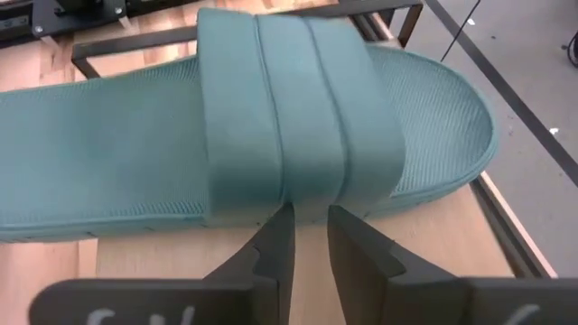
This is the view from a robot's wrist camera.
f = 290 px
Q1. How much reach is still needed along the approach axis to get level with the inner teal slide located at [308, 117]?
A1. 1.0 centimeters

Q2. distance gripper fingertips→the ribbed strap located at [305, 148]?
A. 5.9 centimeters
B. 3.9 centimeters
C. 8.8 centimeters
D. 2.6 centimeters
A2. D

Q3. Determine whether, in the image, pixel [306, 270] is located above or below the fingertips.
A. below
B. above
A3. A

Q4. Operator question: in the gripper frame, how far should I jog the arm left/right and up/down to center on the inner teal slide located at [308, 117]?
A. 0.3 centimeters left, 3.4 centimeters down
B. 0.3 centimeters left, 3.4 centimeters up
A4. B

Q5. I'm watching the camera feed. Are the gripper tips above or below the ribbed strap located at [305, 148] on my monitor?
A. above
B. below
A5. B

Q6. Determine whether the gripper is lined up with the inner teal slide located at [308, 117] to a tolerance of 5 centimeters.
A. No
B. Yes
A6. B

